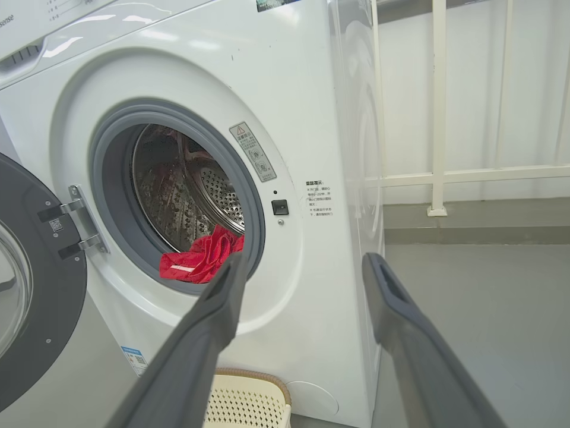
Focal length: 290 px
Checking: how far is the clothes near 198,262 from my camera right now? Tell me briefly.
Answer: Approximately 0.543 meters.
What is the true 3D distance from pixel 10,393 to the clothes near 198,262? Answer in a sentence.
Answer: I get 0.329 meters.
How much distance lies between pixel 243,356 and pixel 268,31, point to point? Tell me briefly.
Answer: roughly 0.480 meters
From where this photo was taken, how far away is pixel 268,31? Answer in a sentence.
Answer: The camera is 0.286 meters from pixel 268,31.
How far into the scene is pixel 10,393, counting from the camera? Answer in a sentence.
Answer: It's roughly 0.425 meters from the lens.
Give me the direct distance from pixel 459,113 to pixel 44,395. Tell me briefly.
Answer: Roughly 1.382 meters in a straight line.
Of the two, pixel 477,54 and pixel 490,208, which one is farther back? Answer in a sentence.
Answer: I'd go with pixel 490,208.
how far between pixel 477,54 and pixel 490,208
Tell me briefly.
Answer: Straight line: 0.504 meters.
